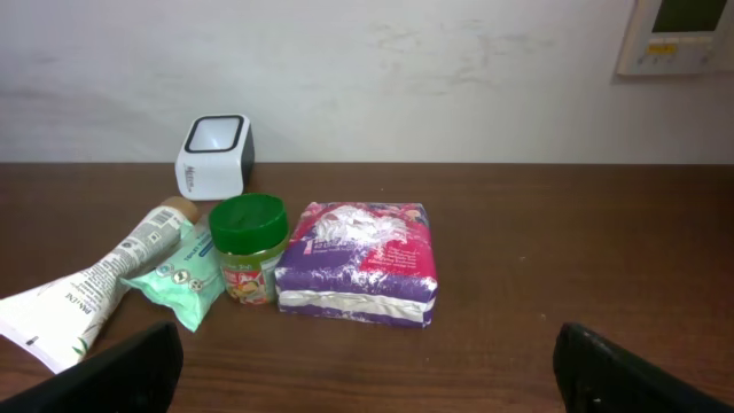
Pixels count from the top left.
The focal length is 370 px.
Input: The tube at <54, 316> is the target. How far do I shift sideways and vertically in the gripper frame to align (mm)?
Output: 234 mm to the left / 120 mm down
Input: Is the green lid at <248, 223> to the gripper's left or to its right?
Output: left
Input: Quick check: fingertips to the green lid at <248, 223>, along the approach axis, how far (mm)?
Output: 202 mm
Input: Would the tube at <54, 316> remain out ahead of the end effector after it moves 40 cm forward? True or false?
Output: false
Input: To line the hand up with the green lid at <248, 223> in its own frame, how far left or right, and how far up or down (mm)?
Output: 97 mm to the left / 71 mm down
